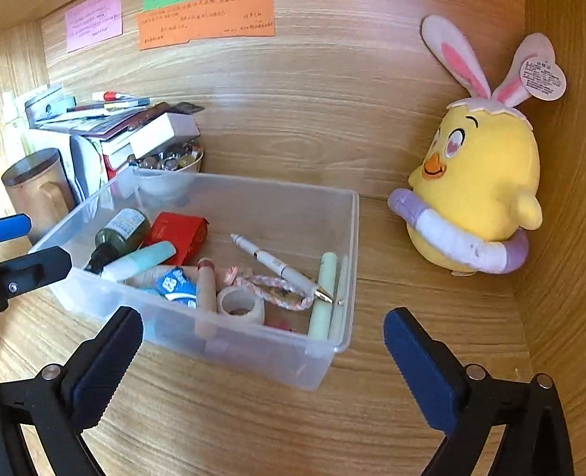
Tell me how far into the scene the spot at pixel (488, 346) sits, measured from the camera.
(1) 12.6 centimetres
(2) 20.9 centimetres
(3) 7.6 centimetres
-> 2
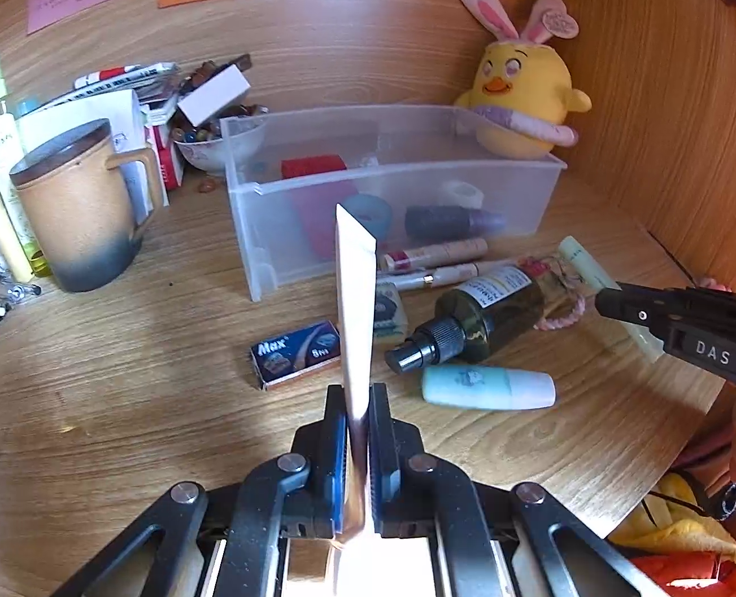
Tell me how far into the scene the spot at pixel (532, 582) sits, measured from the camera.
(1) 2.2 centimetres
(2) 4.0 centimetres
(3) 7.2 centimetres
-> 2
